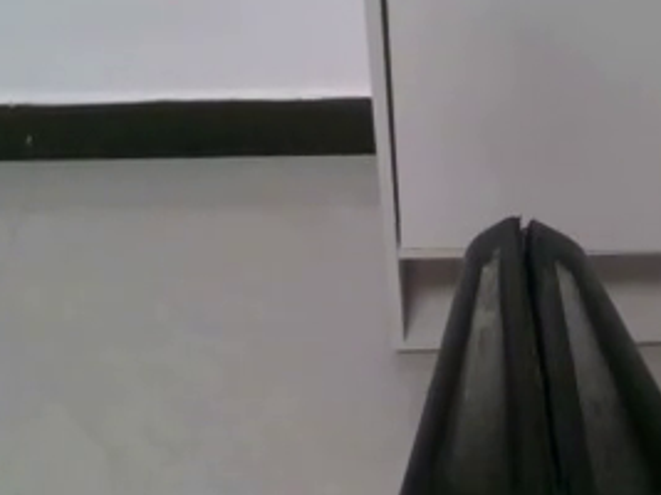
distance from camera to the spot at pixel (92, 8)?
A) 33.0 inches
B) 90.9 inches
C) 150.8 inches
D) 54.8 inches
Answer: A
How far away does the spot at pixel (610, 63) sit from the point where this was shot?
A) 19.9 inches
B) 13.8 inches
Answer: A
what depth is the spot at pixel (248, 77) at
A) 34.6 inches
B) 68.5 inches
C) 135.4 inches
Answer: A
